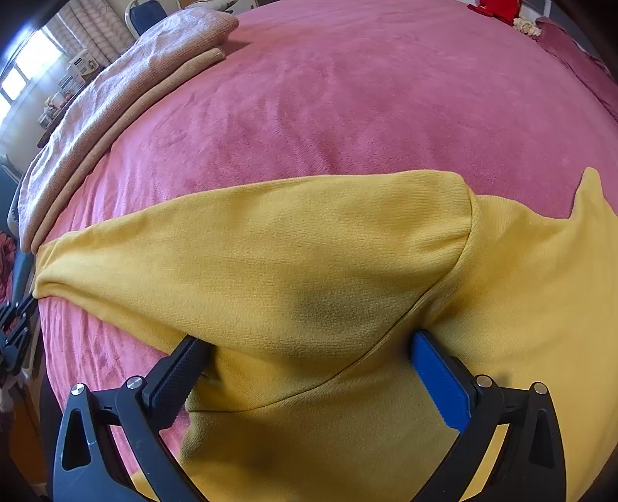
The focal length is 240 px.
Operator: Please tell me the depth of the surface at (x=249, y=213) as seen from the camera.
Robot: 108 mm
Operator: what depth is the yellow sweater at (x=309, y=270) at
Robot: 96 mm
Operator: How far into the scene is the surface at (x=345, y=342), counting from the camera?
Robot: 92 mm
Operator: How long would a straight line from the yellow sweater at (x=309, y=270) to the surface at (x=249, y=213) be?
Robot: 40 mm
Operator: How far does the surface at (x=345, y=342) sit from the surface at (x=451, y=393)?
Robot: 47 mm
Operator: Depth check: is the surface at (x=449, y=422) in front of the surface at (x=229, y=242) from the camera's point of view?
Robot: yes
